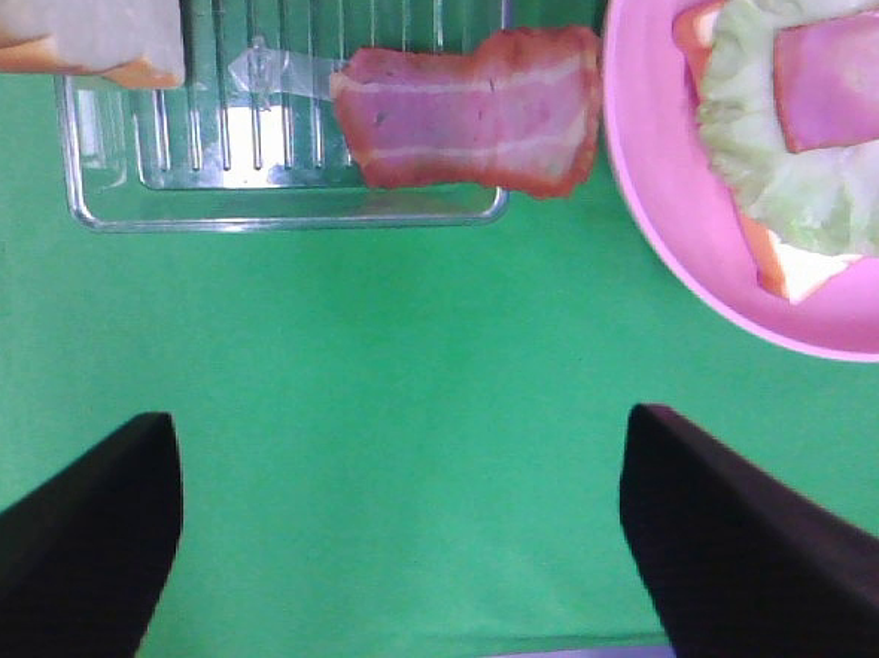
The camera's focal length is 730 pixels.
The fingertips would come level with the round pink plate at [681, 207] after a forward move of 6.1 inches.
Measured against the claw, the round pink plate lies right.
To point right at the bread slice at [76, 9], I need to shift 3.0 inches to the left and 2.7 inches up.
